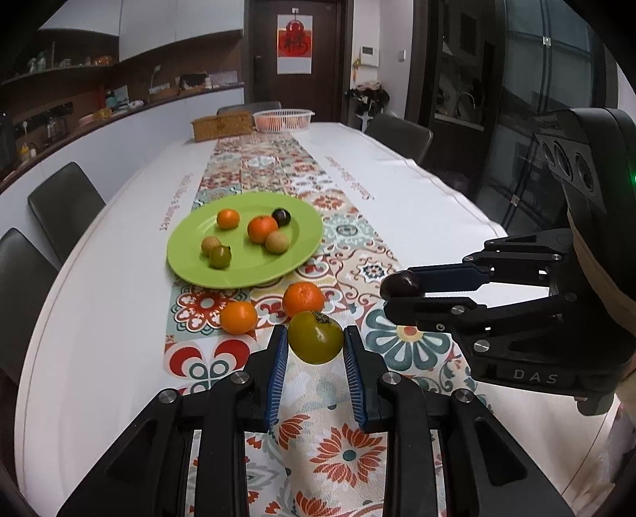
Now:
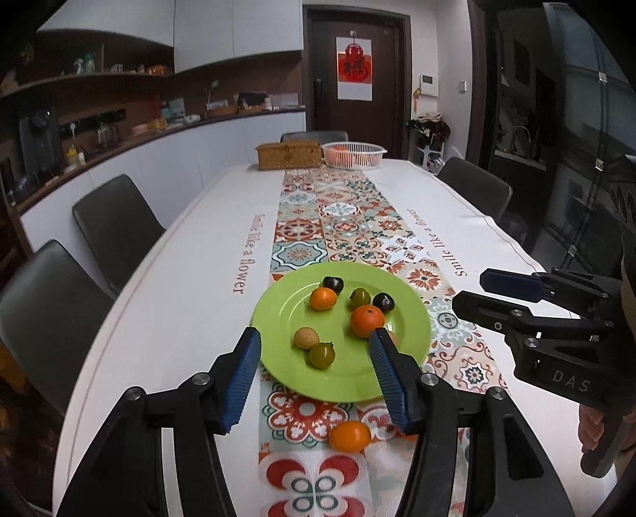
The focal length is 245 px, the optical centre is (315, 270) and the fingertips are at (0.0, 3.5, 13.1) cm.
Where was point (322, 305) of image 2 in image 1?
[226, 222]
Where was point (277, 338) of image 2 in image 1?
[188, 252]
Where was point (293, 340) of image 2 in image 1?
[201, 251]
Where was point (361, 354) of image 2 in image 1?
[256, 256]
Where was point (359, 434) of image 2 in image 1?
[245, 312]
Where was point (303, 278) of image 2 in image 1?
[214, 208]
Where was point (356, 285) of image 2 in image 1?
[261, 210]
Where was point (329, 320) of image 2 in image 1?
[232, 234]
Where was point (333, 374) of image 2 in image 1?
[230, 271]
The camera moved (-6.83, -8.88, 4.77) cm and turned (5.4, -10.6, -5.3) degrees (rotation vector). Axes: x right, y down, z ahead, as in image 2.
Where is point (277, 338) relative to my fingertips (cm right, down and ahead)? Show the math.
In image 1: (188, 252)
Lens distortion: too large to triangulate
Depth: about 27.6 cm
Right of the camera: about -4.4 cm
Down from the camera: about 7.9 cm
From the fingertips = (right, down, depth) - fingertips = (-4.4, 7.9, 27.6) - (0.0, 3.5, 13.1) = (-4.4, 4.4, 14.5) cm
Between the fingers? no
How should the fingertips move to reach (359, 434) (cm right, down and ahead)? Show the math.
In image 1: (245, 312)
Lens distortion: too large to triangulate
Depth: about 17.5 cm
Right of the camera: about 3.9 cm
Down from the camera: about 14.3 cm
From the fingertips = (right, down, depth) - fingertips = (3.9, 14.3, 17.5) - (0.0, 3.5, 13.1) = (3.9, 10.8, 4.4) cm
Between the fingers? no
